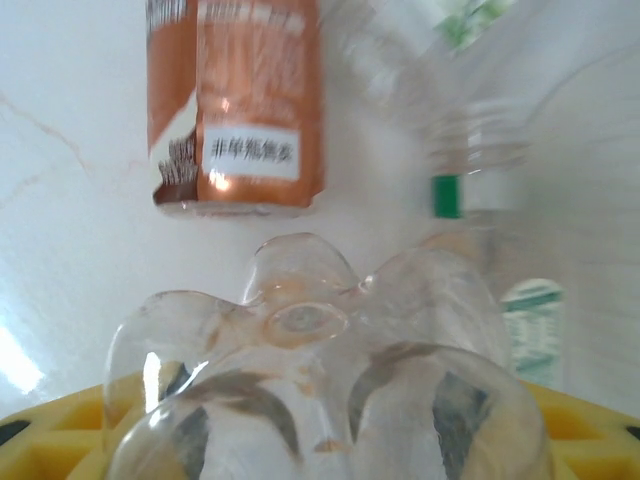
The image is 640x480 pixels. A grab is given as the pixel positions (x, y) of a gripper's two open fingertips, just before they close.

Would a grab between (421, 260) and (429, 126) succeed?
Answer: No

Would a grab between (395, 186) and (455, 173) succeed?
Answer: No

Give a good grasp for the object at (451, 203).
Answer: [[423, 231], [427, 156]]

